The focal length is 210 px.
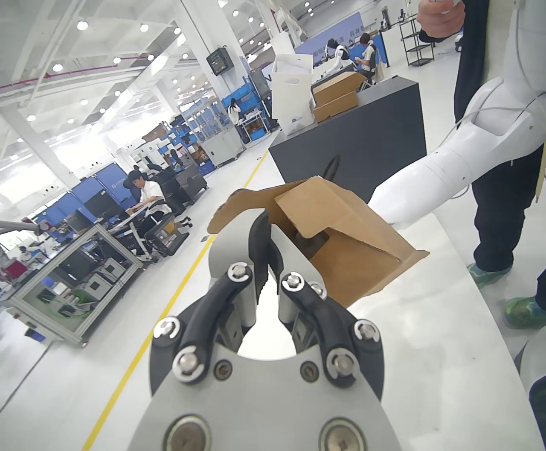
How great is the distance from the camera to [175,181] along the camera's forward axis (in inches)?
164.18

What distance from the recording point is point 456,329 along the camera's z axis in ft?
1.130

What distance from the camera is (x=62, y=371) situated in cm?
202.1

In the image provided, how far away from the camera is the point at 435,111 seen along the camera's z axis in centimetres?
243.7

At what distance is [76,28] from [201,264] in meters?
7.780

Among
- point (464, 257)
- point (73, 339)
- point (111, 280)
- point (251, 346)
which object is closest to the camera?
point (251, 346)

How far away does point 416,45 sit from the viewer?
439.1cm

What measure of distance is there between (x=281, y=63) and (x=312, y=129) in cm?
40.3

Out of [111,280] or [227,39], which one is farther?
[227,39]

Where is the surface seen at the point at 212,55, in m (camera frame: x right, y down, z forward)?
(-1.623, -5.198, 5.891)

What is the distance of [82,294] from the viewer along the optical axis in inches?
93.20

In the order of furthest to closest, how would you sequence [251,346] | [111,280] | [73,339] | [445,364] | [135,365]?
[111,280] → [73,339] → [135,365] → [251,346] → [445,364]

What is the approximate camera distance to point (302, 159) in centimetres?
112.6

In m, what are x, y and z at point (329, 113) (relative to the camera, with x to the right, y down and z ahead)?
(0.317, -0.578, 1.016)

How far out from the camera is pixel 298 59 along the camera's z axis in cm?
105.0

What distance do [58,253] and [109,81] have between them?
22.345 feet

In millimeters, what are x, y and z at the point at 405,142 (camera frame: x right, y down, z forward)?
(669, -409, 950)

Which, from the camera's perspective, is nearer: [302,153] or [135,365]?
[302,153]

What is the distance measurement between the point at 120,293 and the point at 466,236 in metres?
3.720

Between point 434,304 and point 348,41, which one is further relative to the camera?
point 348,41

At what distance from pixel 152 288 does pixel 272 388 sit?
2834mm

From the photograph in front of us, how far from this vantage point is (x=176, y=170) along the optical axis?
4.567m

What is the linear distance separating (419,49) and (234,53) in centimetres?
503.6
